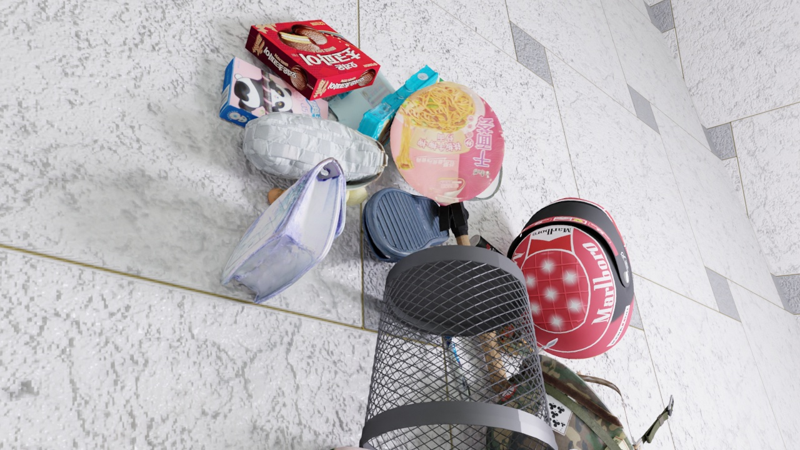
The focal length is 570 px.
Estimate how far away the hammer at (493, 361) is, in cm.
89.5
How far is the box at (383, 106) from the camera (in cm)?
92.2
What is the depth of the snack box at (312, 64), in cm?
85.7
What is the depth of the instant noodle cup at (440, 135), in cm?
88.2
